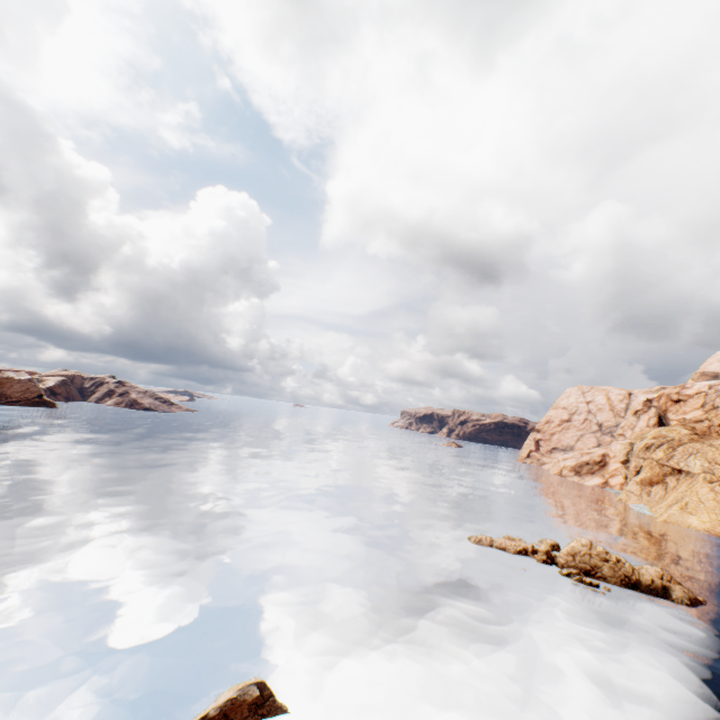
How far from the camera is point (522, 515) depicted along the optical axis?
47688 millimetres

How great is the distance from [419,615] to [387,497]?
88.5 ft

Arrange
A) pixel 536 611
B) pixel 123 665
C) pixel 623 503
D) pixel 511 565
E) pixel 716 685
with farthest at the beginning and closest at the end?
pixel 623 503 → pixel 511 565 → pixel 536 611 → pixel 716 685 → pixel 123 665

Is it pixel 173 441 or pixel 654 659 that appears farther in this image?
pixel 173 441

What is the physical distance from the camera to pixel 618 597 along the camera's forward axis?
88.6 ft

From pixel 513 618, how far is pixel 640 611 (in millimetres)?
10794

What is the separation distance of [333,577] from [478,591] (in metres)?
10.3

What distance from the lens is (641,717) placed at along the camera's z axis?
15773mm

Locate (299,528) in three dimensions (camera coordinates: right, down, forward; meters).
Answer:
(-5.52, 15.42, 33.00)

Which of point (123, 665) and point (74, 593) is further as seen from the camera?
point (74, 593)

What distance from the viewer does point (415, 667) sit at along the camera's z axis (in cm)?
1702

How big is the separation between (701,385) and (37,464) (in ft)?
394

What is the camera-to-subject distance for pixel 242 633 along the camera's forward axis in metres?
17.8

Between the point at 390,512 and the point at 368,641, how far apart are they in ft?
77.3

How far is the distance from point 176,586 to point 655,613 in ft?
106

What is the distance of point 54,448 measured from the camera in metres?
52.1

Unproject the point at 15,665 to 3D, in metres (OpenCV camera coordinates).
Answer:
(-13.70, 12.14, 14.30)

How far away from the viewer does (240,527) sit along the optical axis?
31531 millimetres

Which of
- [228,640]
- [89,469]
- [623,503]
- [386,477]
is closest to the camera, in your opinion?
[228,640]

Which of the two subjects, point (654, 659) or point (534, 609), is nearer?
point (654, 659)

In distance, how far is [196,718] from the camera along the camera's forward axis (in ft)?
42.1

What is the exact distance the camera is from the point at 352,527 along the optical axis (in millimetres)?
35094

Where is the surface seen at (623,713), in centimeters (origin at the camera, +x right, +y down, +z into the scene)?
(1160, 1556, 1583)
